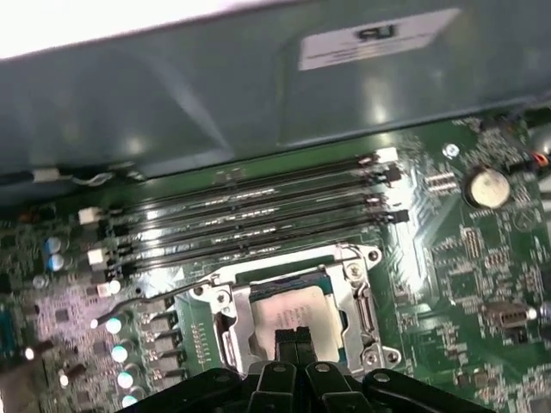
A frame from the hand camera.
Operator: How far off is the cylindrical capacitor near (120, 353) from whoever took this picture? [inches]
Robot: Approx. 6.8 in.
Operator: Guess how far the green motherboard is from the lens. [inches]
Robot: Approx. 6.4 in.
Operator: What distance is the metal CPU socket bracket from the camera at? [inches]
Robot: Approx. 7.0 in.
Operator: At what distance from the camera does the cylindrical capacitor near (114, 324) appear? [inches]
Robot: Approx. 6.8 in.
